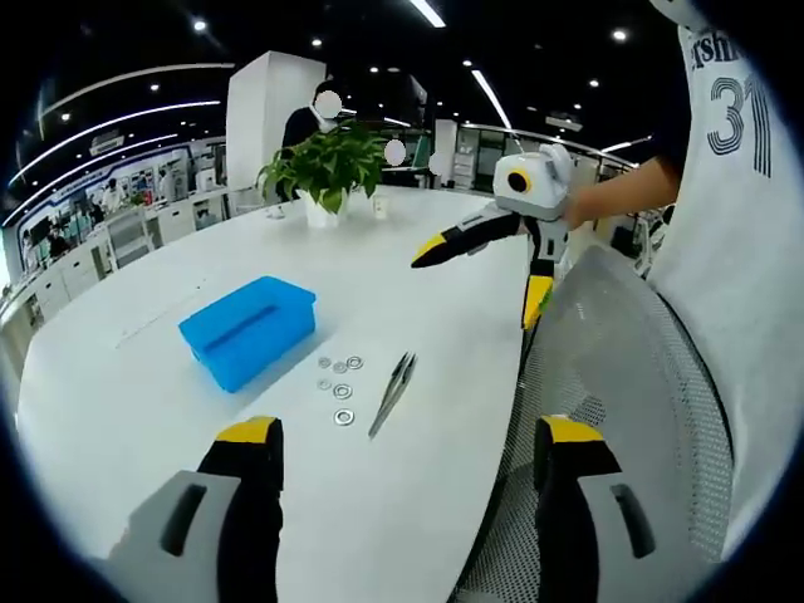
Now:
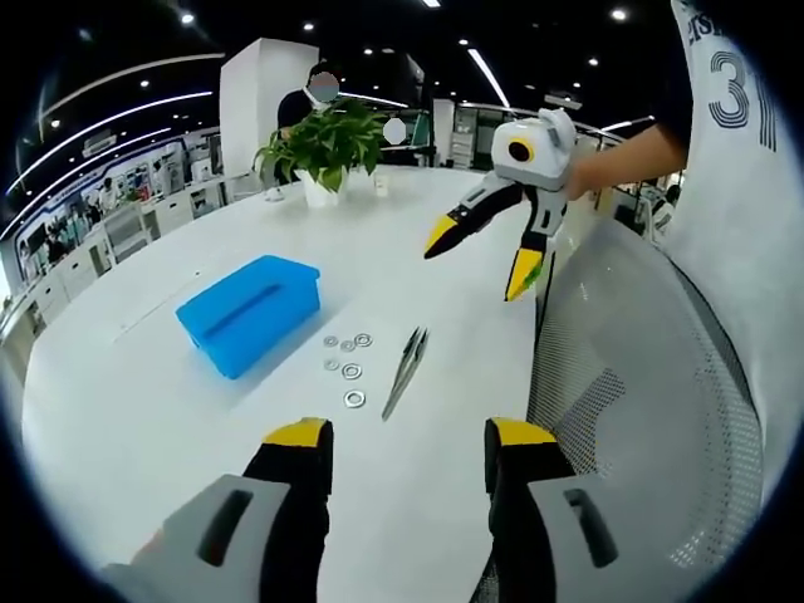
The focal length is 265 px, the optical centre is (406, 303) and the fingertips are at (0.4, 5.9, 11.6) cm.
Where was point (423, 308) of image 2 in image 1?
[414, 332]
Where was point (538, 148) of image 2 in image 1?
[536, 180]
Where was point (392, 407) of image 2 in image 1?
[378, 426]
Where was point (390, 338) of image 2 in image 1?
[379, 362]
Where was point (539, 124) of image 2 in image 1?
[538, 157]
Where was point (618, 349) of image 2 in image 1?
[603, 375]
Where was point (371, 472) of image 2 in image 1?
[358, 486]
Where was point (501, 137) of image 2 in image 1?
[501, 168]
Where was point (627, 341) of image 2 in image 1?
[611, 367]
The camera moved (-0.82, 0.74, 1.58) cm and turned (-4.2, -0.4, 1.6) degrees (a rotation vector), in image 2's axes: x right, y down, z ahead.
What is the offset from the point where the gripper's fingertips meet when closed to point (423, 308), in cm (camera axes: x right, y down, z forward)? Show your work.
Same point in image 1: (414, 332)
Lens distortion: small
Without the rotation = (414, 332) rotated by (4.2, 0.4, -1.6) degrees = (416, 312)
Disparity in x = 416 − 423 = -7 px, too small to triangulate
Estimated depth ≈ 33.9 cm
Right of the camera = (x − centre x) × depth ÷ focal length = (423 − 406) × 33.9 ÷ 265 = 2.2 cm
Down from the camera = (y − centre y) × depth ÷ focal length = (308 − 303) × 33.9 ÷ 265 = 0.6 cm
Offset = (right, down, depth) − fingertips = (2.2, 0.6, 33.9) − (0.4, 5.9, 11.6) = (1.8, -5.3, 22.3) cm
Would closing now pinch that exact spot? no
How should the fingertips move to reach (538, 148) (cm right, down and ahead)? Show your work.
Same point in image 1: (536, 180)
Lens distortion: too large to triangulate
Estimated depth ≈ 18.6 cm
Right of the camera ≈ 11.8 cm
Down from the camera ≈ -13.8 cm
Offset = (right, down, depth) − fingertips = (11.8, -13.8, 18.6) − (0.4, 5.9, 11.6) = (11.4, -19.7, 7.0) cm
Would closing now pinch that exact spot? no
